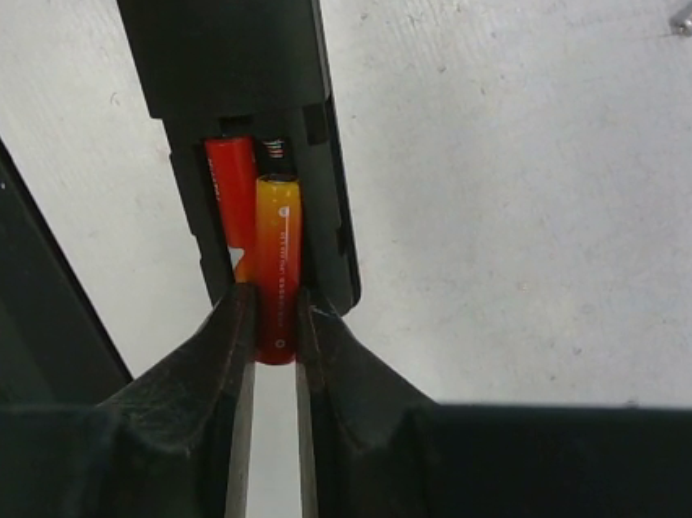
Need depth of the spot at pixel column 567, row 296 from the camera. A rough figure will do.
30 cm

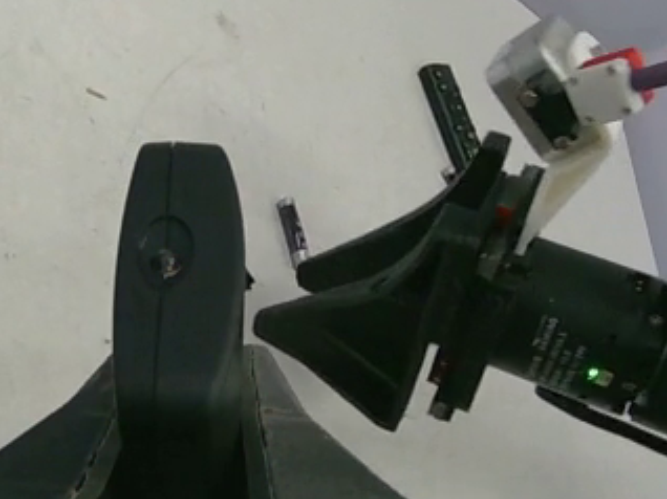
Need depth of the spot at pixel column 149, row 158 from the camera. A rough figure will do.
9 cm

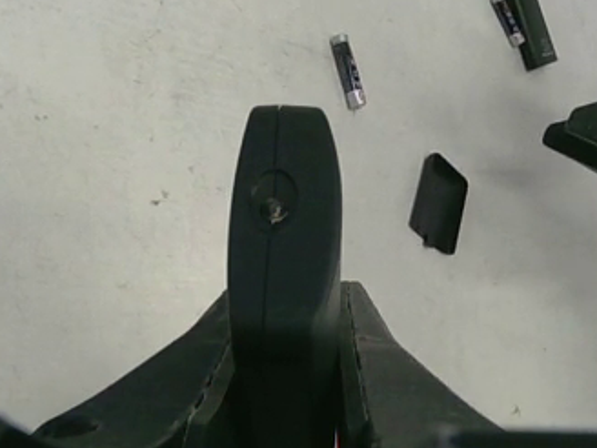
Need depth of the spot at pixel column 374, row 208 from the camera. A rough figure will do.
41 cm

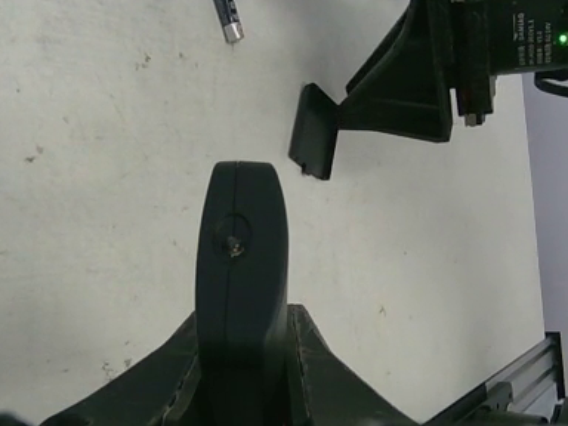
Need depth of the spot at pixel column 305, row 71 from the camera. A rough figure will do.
40 cm

